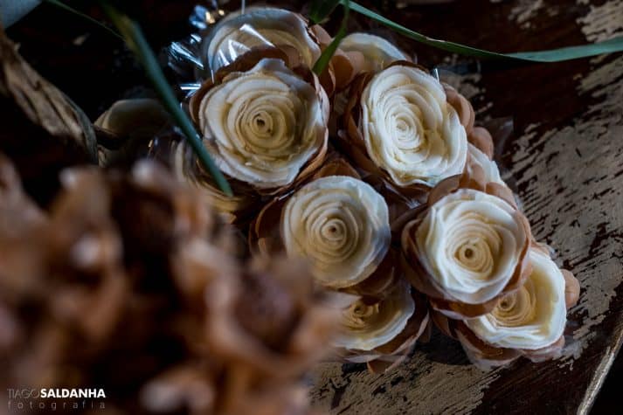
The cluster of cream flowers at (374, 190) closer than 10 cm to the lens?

no

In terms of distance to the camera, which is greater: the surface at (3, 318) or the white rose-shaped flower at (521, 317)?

the white rose-shaped flower at (521, 317)

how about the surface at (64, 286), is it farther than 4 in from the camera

yes

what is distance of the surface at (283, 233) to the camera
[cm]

30.4 cm

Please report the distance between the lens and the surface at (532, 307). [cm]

32.6 cm

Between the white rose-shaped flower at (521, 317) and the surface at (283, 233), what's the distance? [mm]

90 mm

